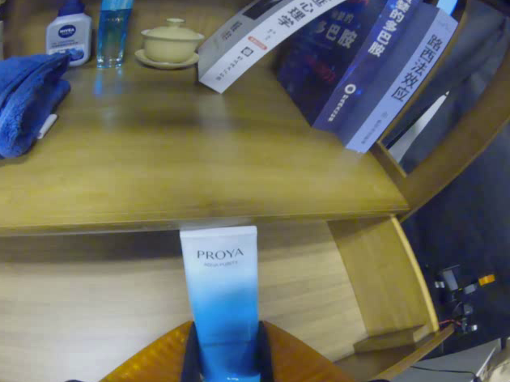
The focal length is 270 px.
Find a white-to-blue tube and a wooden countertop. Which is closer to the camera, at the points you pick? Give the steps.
White-to-blue tube: at (222, 306), depth ≈ 13.3 cm
Wooden countertop: at (160, 168), depth ≈ 18.1 cm
Comparison: 13.3 < 18.1
Answer: white-to-blue tube
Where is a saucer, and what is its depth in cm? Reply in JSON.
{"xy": [167, 65], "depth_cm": 26.7}
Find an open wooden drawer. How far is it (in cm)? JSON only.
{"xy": [55, 306], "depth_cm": 19.2}
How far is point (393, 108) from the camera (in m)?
0.208
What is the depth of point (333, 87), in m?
0.221
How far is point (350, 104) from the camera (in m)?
0.235
